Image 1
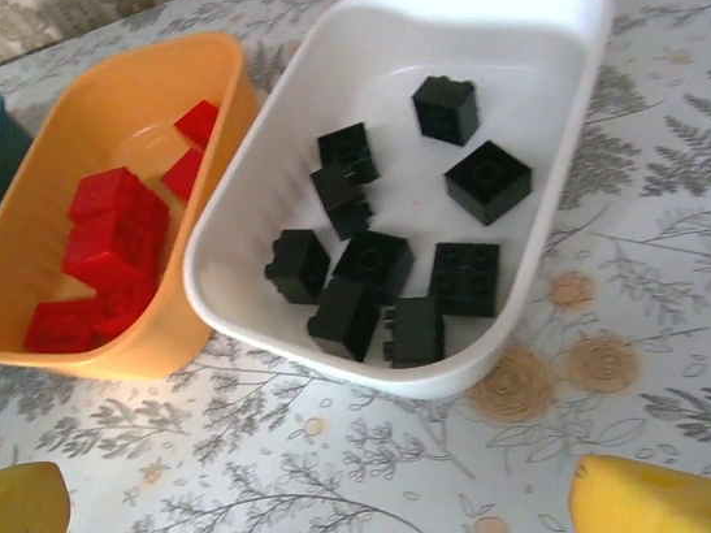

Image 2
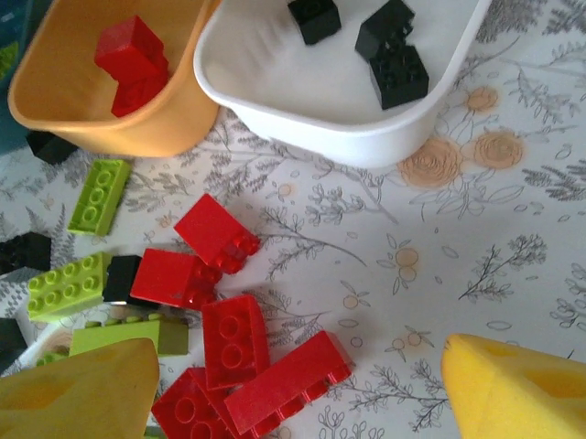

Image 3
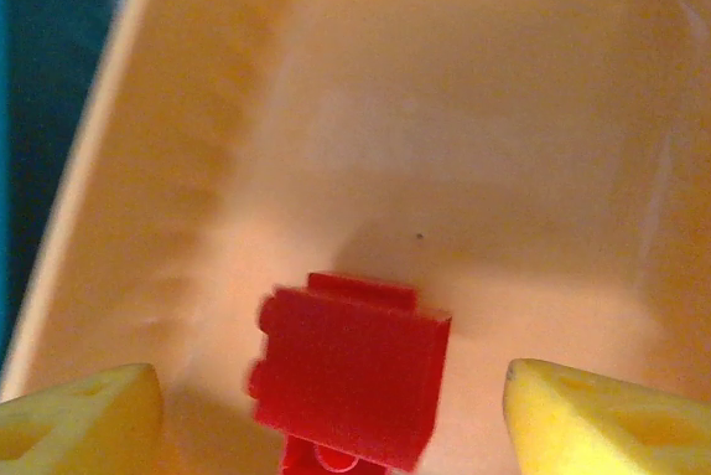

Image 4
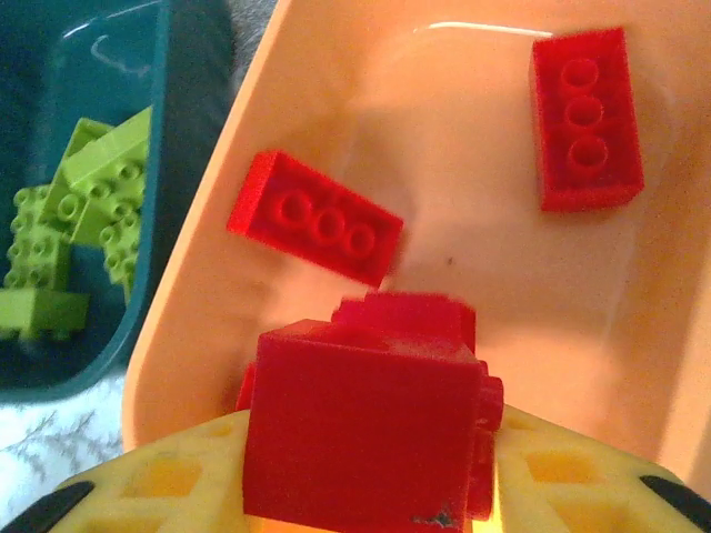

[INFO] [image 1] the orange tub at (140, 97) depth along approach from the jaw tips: 36.0 cm
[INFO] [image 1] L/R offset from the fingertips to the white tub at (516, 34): 12.2 cm right
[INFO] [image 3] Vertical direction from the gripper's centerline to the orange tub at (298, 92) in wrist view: up
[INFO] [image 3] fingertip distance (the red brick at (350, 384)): 1.3 cm
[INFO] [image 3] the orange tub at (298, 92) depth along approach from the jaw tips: 10.2 cm
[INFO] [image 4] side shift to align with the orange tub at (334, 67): 1.1 cm left
